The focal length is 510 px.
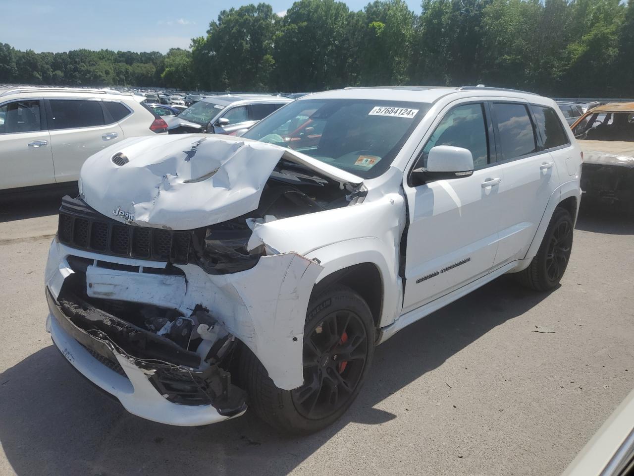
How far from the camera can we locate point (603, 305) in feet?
16.2

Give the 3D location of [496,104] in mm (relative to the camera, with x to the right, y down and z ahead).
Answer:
(1470, -1096, 4168)

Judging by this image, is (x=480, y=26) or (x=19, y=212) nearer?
(x=19, y=212)

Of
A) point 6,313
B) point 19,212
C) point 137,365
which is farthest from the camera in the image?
point 19,212

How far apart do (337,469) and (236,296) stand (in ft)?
3.52

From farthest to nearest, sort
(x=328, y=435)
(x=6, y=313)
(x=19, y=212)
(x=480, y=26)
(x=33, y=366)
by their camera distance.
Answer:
(x=480, y=26), (x=19, y=212), (x=6, y=313), (x=33, y=366), (x=328, y=435)

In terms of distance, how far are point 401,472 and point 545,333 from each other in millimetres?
2292

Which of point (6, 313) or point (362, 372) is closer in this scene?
point (362, 372)

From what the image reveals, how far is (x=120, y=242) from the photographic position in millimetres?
2711

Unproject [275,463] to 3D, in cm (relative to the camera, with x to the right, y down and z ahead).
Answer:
(-22, 117, 265)

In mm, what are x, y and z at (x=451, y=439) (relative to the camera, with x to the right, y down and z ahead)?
(778, 1158, 2928)

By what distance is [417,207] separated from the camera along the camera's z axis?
125 inches

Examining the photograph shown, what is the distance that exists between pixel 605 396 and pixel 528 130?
2.34m

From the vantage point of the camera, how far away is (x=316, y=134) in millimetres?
3781

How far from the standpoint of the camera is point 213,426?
2.96m

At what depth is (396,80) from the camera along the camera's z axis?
65.8 metres

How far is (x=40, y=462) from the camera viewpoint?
2582mm

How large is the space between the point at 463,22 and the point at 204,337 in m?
61.8

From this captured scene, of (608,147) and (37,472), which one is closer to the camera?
(37,472)

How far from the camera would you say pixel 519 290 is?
5.29 meters

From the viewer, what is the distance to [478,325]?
4.47m

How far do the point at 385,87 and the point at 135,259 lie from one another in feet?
8.56

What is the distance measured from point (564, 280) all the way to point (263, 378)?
14.2 ft
